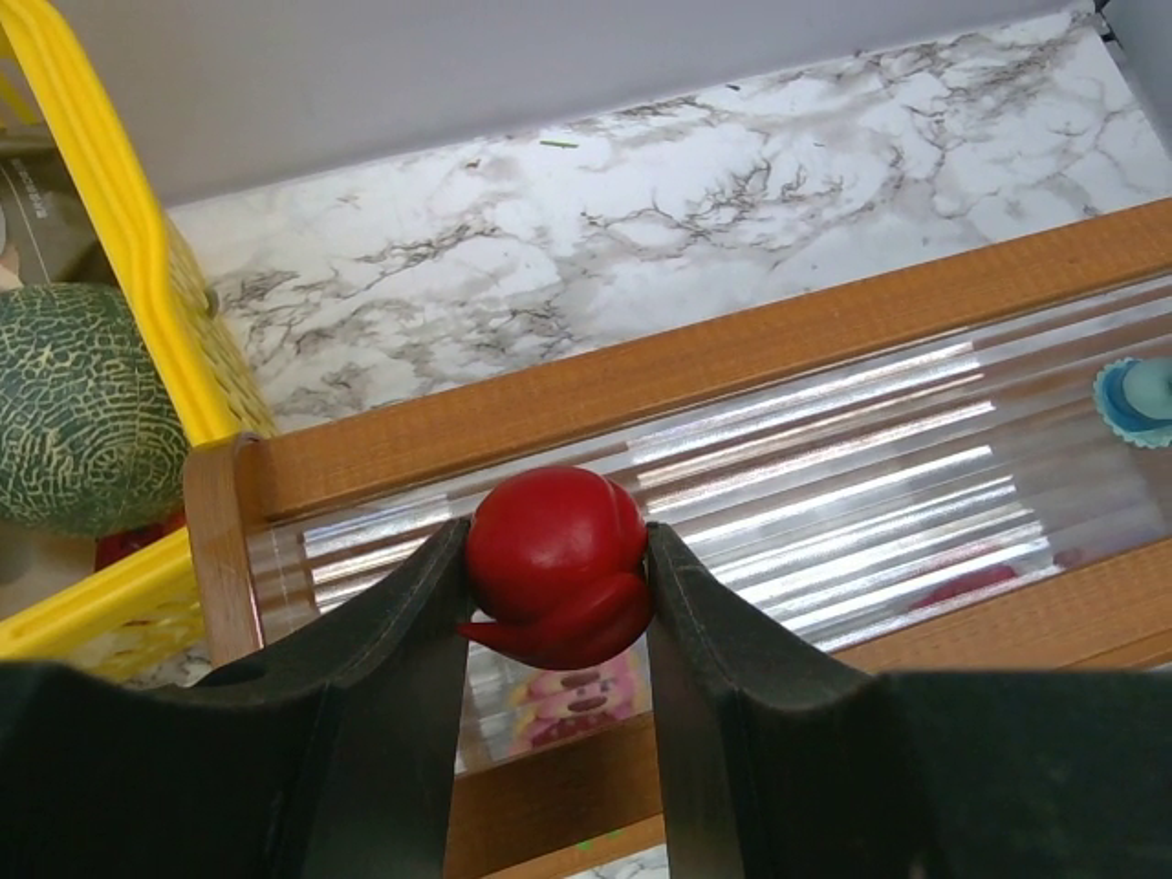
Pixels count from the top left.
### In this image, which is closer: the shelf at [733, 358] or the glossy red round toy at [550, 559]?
The glossy red round toy

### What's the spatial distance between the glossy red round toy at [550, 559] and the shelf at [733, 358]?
~8.4 centimeters

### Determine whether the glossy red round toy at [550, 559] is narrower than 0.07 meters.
Yes

